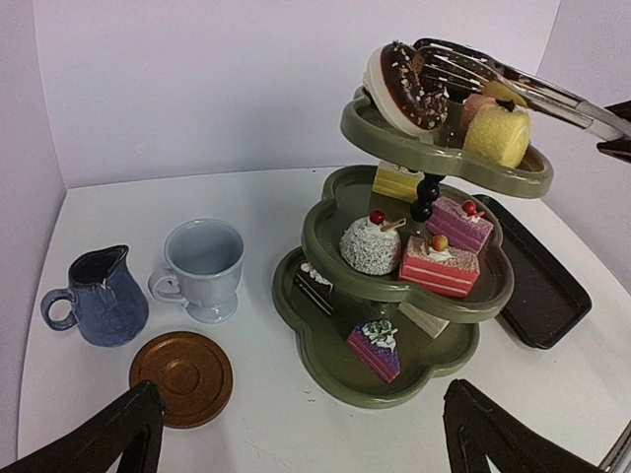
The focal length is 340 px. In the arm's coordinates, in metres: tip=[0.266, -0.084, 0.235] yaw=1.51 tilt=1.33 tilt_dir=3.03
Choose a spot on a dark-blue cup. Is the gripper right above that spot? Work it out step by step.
Dark-blue cup: at (100, 297)
Going straight down, the gripper lands: below the image
Gap right in the image ≈ -0.182 m
Gap up in the image ≈ 0.143 m
Image right, in the arm's axes = (cos(yaw), sin(yaw)) = (cos(1.51), sin(1.51)) = (0.061, 0.998)
Image up, in the arm's axes = (-sin(yaw), cos(yaw)) = (-0.998, 0.061)
Move = gap right × image right + gap up × image up = -0.182 × (0.061, 0.998) + 0.143 × (-0.998, 0.061) = (-0.154, -0.173) m
New position = tip + move = (0.266, -0.084) + (-0.154, -0.173) = (0.112, -0.257) m
Distance to move = √((-0.154)² + (-0.173)²) = 0.232 m
Lined up (within 0.02 m)? 0.232 ≥ 0.02, so no
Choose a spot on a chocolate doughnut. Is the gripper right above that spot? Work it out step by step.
Chocolate doughnut: at (406, 88)
Going straight down, the gripper lands: below the image
Gap right in the image ≈ 0.056 m
Gap up in the image ≈ 0.168 m
Image right, in the arm's axes = (cos(yaw), sin(yaw)) = (cos(1.51), sin(1.51)) = (0.061, 0.998)
Image up, in the arm's axes = (-sin(yaw), cos(yaw)) = (-0.998, 0.061)
Move = gap right × image right + gap up × image up = 0.056 × (0.061, 0.998) + 0.168 × (-0.998, 0.061) = (-0.164, 0.066) m
New position = tip + move = (0.266, -0.084) + (-0.164, 0.066) = (0.102, -0.018) m
Distance to move = √((-0.164)² + 0.066²) = 0.177 m
Lined up (within 0.02 m)? 0.177 ≥ 0.02, so no
